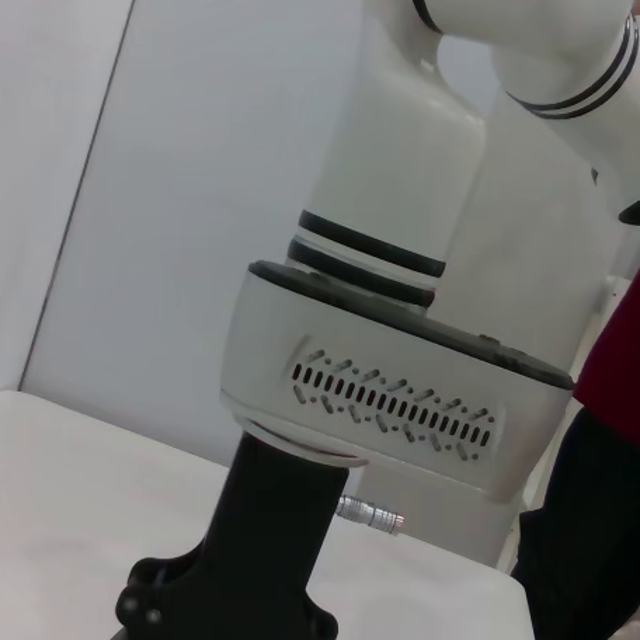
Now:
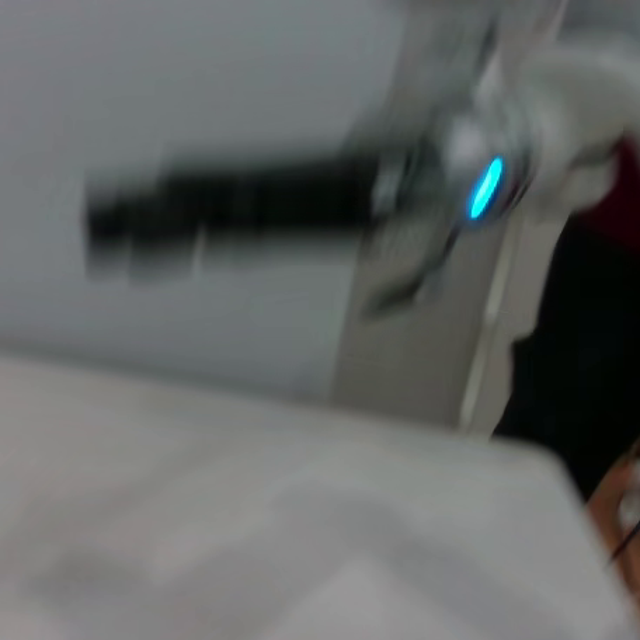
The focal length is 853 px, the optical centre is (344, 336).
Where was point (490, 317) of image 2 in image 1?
[530, 493]
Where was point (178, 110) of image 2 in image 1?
[279, 261]
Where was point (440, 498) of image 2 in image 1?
[421, 583]
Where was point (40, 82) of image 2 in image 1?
[187, 229]
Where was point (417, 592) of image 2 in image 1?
[382, 630]
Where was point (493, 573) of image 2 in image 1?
[445, 635]
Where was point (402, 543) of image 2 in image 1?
[380, 600]
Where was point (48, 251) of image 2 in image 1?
[165, 348]
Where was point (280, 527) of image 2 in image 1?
hidden
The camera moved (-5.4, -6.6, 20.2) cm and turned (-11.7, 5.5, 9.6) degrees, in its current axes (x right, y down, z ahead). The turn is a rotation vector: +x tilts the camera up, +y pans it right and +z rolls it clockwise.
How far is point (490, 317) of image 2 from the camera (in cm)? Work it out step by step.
Same point in image 1: (530, 493)
Lens distortion: small
Without the rotation = (530, 493) rotated by (11.7, -5.5, -9.6) degrees = (452, 291)
Parallax in x = 452 − 490 = -38 px
Pixels from centre = 452 − 344 = 108 px
Depth = (focal length × move right − pixels from centre × move ahead) / parallax = (853 × (-5.4) − 108 × 20.2) / (-38) = (-4606.2 − 2181.6) / (-38) = -6787.8 / (-38) = 178.6 cm
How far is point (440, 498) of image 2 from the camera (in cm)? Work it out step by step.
Same point in image 1: (421, 583)
Lens distortion: small
Without the rotation = (421, 583) rotated by (11.7, -5.5, -9.6) degrees = (362, 393)
Parallax in y = 393 − 498 = -105 px
Pixels from centre = 393 − 336 = 57 px
Depth = (focal length × move down − pixels from centre × move ahead) / parallax = (853 × (-6.6) − 57 × 20.2) / (-105) = (-5629.8 − 1151.4) / (-105) = -6781.2 / (-105) = 64.6 cm
